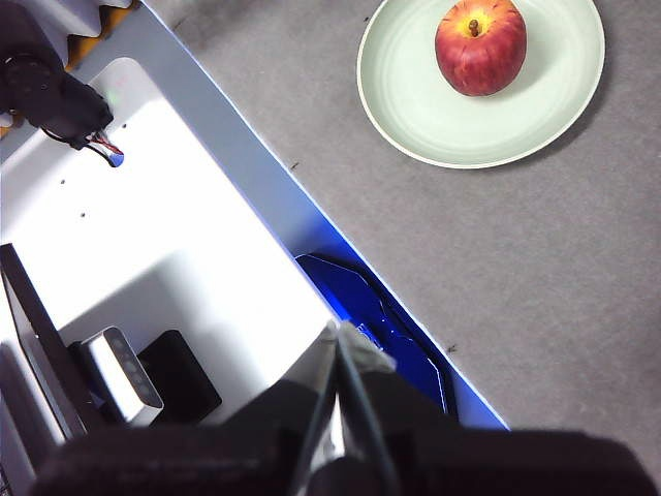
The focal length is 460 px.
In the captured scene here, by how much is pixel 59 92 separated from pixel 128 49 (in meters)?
1.24

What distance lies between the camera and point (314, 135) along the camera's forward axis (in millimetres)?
448

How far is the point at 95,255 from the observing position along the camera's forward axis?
0.48 metres

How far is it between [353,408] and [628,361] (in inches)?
13.03

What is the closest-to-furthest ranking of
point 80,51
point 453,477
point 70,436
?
point 453,477 → point 70,436 → point 80,51

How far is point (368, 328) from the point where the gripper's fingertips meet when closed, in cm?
93.8

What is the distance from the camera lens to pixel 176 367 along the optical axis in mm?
429

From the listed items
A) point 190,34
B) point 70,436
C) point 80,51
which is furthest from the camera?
point 80,51

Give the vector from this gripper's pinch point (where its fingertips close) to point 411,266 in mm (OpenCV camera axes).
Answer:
(63, -9, 268)

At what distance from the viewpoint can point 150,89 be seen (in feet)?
1.66

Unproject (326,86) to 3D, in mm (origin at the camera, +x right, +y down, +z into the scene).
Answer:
(-12, -156, 453)

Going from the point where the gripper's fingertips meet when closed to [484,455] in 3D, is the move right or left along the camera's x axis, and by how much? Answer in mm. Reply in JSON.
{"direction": "right", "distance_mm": 17}

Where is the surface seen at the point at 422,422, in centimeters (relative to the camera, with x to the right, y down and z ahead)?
(1.5, 3.0, 8.1)

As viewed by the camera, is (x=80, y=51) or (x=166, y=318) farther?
(x=80, y=51)

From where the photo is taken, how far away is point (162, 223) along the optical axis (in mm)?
468

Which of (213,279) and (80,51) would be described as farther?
(80,51)

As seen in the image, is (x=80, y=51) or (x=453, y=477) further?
(x=80, y=51)

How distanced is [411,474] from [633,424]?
36.0 cm

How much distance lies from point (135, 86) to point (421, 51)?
1.014 ft

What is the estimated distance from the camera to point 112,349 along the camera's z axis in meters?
0.33

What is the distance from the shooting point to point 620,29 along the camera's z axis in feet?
1.29

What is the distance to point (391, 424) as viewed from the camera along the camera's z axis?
8.0 cm

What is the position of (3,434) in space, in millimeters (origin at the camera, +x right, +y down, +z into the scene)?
(-259, 145, 358)

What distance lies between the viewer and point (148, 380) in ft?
1.10

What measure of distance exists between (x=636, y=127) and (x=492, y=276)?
165 millimetres

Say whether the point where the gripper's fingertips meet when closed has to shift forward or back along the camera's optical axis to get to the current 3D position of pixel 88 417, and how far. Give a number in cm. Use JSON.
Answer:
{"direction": "forward", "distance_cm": 16.2}

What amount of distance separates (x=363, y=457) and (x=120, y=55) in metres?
1.71
